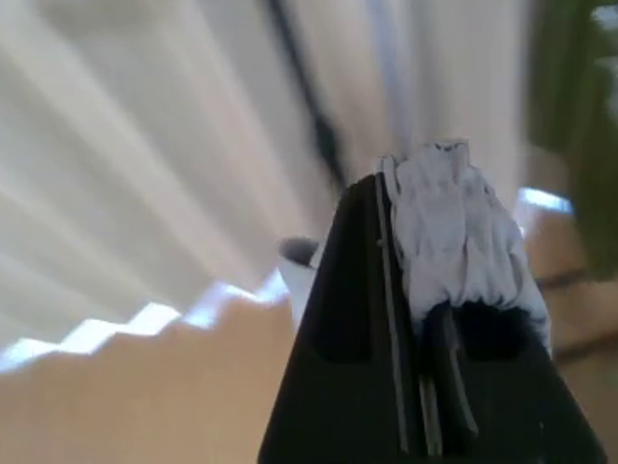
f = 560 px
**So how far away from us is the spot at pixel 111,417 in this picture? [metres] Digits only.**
1.4

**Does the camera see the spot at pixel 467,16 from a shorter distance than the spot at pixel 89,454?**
Yes

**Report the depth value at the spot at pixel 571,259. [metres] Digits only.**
1.2

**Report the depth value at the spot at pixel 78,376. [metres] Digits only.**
1.5

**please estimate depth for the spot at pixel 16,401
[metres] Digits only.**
1.5

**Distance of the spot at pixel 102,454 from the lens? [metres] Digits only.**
1.4

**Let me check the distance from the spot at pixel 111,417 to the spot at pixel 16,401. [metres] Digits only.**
0.3

